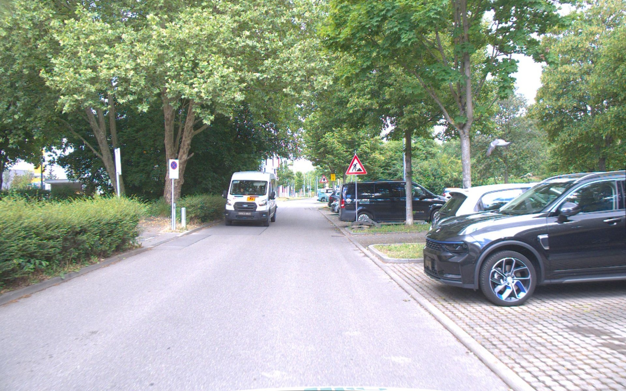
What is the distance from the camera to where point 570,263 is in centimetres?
690

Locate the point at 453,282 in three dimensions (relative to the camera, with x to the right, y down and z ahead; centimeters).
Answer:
(184, 117, 716)

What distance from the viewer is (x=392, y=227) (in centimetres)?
1998

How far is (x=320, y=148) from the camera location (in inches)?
1933

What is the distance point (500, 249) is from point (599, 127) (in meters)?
29.8

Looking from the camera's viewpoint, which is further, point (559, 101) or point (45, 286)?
point (559, 101)

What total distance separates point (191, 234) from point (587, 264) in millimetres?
14740

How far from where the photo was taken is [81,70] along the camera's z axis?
18.4 m

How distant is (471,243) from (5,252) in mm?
6290

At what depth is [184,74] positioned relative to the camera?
18.6 m

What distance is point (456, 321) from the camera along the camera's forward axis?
628cm

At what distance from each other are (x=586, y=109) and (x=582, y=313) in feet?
129

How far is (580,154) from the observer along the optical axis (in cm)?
4389

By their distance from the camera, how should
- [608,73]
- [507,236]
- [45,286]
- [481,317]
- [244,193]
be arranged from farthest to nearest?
[608,73], [244,193], [45,286], [507,236], [481,317]

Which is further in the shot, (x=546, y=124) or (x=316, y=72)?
(x=546, y=124)

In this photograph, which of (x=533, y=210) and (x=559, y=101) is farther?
(x=559, y=101)

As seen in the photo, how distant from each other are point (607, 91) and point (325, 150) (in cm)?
2427

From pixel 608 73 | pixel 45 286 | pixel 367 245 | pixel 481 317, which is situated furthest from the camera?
pixel 608 73

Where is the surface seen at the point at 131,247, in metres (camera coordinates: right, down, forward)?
(-4.59, 1.29, 12.96)

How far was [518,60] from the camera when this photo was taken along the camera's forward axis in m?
12.2

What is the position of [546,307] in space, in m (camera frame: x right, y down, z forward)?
(2.93, 1.40, 6.75)

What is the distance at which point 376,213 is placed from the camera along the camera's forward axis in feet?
73.4

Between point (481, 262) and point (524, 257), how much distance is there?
572mm
